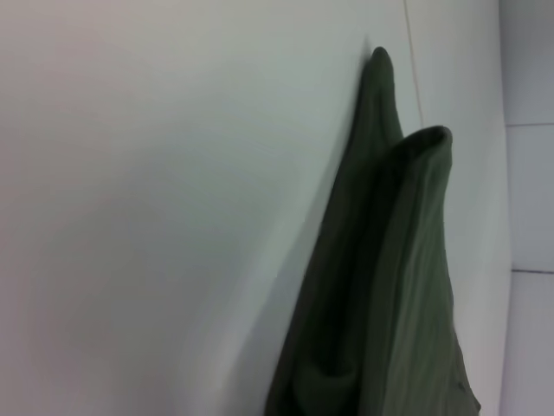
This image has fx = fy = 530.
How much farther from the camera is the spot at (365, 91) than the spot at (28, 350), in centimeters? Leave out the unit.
16.6
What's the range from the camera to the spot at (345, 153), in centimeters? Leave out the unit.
24.5
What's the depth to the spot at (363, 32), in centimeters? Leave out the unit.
26.7
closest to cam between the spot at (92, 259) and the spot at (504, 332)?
spot at (92, 259)
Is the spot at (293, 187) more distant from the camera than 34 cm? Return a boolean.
false
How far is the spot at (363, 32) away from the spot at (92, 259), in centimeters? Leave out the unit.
20.4
